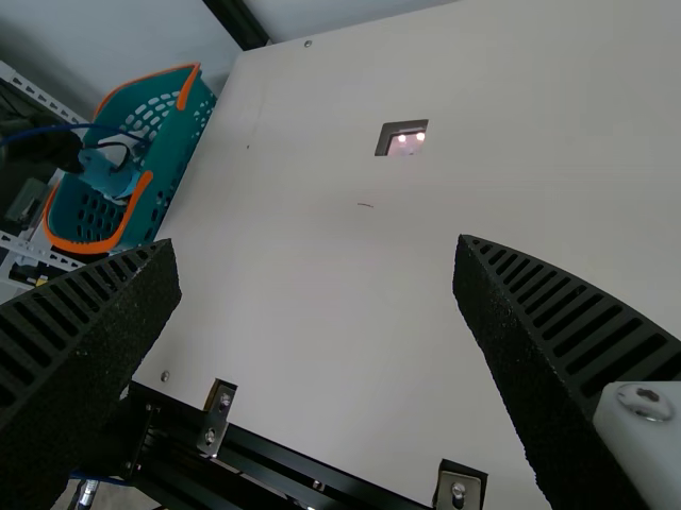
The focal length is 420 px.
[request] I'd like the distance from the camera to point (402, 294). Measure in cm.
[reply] 43.9 centimeters.
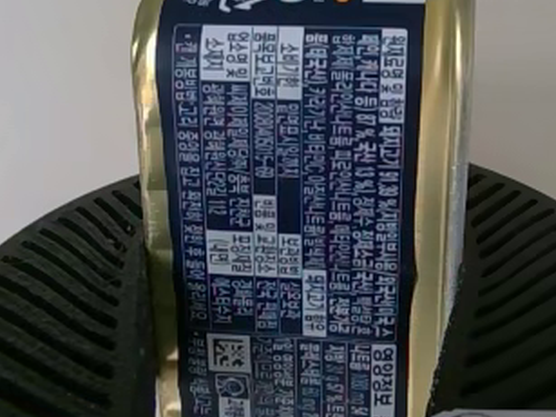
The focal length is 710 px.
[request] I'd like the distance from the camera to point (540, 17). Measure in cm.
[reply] 21.0 centimeters.
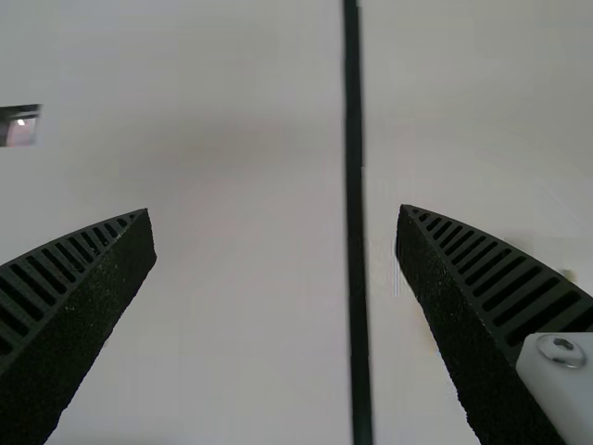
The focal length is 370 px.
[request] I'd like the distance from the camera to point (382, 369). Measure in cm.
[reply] 32.1 centimeters.
